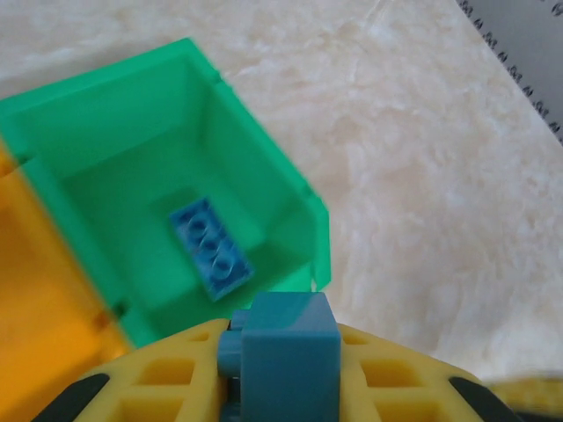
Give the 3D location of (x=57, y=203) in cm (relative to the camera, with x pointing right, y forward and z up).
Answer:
(-10.6, 16.7, 0.5)

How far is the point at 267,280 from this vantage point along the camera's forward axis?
0.256 m

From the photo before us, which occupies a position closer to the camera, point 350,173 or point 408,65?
point 350,173

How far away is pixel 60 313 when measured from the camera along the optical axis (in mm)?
216

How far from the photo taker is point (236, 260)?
233 millimetres

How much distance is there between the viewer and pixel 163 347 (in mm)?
75

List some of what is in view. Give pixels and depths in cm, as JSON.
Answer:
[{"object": "green bin", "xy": [97, 131], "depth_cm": 22.5}, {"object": "blue brick", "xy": [290, 352], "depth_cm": 6.4}, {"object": "orange bin", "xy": [30, 290], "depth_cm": 21.6}]

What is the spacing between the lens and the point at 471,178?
34.5cm

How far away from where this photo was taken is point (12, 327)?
20.8 cm

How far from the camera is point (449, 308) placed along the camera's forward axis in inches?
11.43

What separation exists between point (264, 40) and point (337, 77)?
80 mm

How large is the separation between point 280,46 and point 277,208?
0.628 feet

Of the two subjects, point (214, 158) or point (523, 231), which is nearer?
point (214, 158)

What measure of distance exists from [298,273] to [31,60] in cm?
26.4

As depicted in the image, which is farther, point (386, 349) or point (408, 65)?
point (408, 65)

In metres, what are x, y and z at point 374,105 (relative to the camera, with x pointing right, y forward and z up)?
(0.098, 0.343, 0.107)

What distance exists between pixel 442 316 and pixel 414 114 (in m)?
0.199

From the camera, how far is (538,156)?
1.250 feet
